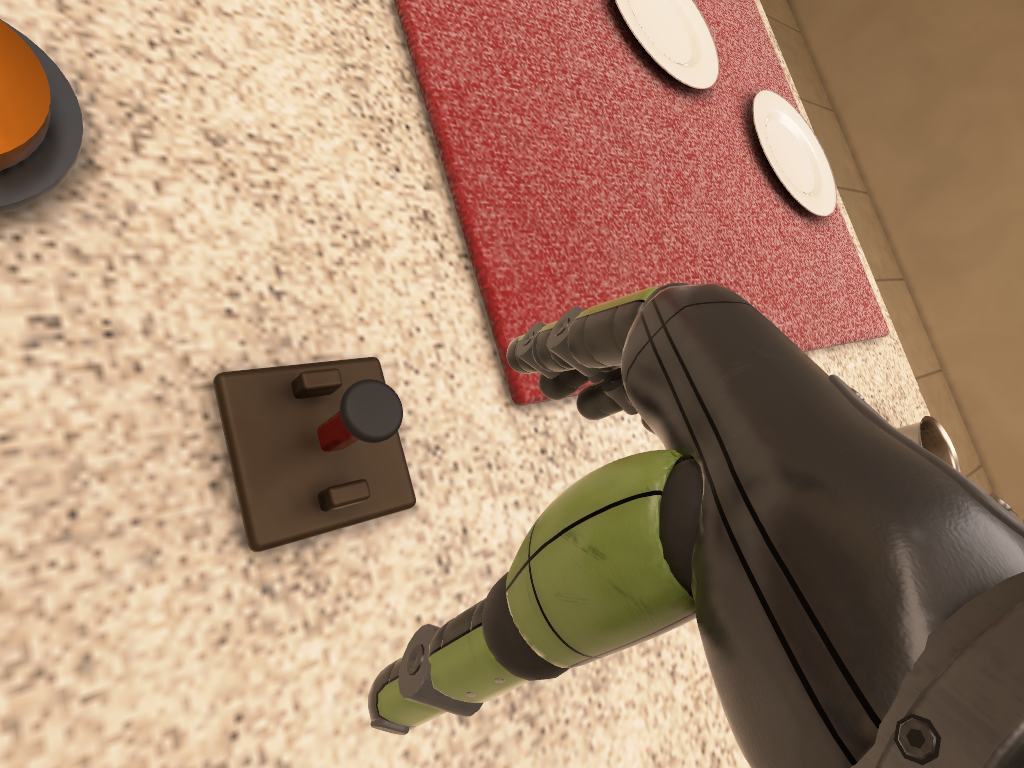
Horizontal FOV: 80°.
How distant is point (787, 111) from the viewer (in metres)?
0.90

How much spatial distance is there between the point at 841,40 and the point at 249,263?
4.69 m

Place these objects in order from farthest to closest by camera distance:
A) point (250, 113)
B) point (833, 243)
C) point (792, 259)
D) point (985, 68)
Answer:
point (985, 68) → point (833, 243) → point (792, 259) → point (250, 113)

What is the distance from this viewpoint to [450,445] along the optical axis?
1.363 ft

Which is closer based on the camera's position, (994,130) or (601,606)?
(601,606)

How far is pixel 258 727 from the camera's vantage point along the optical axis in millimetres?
301

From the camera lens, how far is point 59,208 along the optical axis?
12.59 inches

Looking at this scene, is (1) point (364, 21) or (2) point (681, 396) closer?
(2) point (681, 396)

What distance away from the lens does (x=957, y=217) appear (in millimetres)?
3537

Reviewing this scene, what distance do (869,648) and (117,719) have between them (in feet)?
1.05

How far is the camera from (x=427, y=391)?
41.8 cm

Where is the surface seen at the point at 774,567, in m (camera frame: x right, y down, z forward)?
(0.032, 0.023, 0.075)

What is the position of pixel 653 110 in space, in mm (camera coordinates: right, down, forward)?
(161, -311, 690)

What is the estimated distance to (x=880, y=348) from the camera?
898 millimetres

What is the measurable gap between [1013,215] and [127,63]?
14.050 ft

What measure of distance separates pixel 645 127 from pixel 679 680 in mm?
549

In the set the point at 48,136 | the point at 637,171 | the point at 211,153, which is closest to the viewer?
the point at 48,136

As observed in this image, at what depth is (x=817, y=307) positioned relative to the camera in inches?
30.85

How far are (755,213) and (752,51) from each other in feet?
1.11

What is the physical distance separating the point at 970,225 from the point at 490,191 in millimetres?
4075

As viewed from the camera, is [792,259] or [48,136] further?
[792,259]

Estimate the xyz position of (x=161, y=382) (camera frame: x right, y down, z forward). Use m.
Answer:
(-0.186, -0.001, 0.323)

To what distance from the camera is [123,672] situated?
0.28 meters
